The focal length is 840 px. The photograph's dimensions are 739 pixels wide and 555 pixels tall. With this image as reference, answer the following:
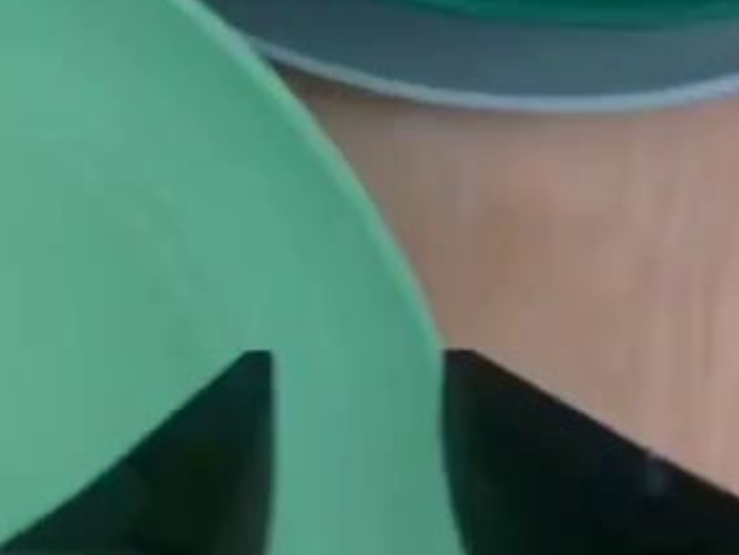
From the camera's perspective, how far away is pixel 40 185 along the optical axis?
0.142 m

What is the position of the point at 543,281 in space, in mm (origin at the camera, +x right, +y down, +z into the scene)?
(33, 1, 169)

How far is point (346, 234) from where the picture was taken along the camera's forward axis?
13.6 cm

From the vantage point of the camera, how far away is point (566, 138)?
6.43 inches

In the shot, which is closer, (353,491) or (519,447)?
(519,447)

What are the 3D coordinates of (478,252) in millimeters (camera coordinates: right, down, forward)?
(20, -5, 166)

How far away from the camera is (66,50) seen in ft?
0.428

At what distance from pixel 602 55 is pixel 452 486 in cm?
8.0

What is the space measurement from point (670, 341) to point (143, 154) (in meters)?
0.109

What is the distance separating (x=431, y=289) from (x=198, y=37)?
0.221ft

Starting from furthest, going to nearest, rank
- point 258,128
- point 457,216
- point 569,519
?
point 457,216 > point 258,128 > point 569,519

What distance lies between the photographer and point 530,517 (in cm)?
8.1

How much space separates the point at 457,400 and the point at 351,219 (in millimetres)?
44

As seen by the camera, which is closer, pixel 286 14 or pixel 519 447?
pixel 519 447

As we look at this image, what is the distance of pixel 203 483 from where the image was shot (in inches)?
2.71

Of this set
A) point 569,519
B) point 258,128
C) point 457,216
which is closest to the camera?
point 569,519

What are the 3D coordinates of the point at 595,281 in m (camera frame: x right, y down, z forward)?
(0.043, 0.001, 0.170)

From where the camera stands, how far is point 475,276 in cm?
16.7

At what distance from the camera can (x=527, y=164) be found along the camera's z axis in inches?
6.43

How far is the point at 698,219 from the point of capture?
17.0 centimetres

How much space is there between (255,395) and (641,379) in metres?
0.109

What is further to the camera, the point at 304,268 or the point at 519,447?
the point at 304,268
